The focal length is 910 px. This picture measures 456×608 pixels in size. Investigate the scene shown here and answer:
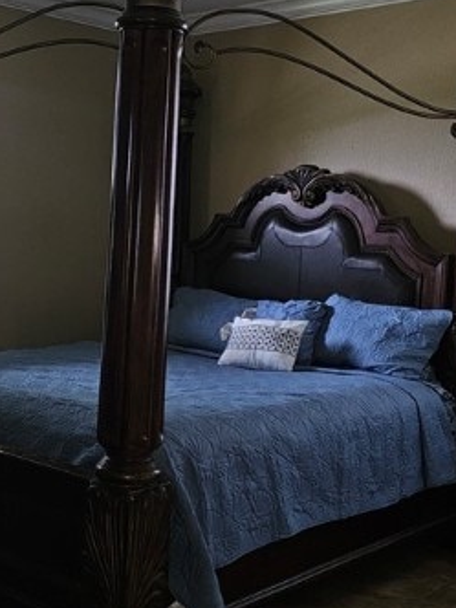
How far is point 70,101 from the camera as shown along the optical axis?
17.2 feet

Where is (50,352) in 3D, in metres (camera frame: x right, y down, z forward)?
(-0.85, 0.23, 4.30)

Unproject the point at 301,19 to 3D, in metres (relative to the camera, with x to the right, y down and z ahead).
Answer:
(0.39, -1.54, 5.09)

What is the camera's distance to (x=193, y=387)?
364cm

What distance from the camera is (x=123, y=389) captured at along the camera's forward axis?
8.23ft

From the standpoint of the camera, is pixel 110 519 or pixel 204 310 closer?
pixel 110 519

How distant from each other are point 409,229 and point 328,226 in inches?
17.4

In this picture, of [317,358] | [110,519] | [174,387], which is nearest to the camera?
[110,519]

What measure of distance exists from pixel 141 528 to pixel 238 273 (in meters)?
2.74

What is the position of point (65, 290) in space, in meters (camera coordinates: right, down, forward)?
(-0.96, -0.08, 5.29)

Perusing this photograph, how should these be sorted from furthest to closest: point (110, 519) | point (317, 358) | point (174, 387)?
point (317, 358), point (174, 387), point (110, 519)

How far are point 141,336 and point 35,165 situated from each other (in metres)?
2.84

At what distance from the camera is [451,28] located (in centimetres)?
457

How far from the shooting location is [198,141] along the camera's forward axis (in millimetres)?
5509

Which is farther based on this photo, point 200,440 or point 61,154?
point 61,154

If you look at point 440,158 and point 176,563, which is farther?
point 440,158

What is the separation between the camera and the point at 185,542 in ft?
8.78

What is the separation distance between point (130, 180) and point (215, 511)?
3.47 feet

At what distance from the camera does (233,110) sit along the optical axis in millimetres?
5351

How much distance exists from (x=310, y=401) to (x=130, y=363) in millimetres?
1094

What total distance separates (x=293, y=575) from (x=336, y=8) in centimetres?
301

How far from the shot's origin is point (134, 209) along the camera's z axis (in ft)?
8.23

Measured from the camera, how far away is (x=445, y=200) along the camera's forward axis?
15.0 feet
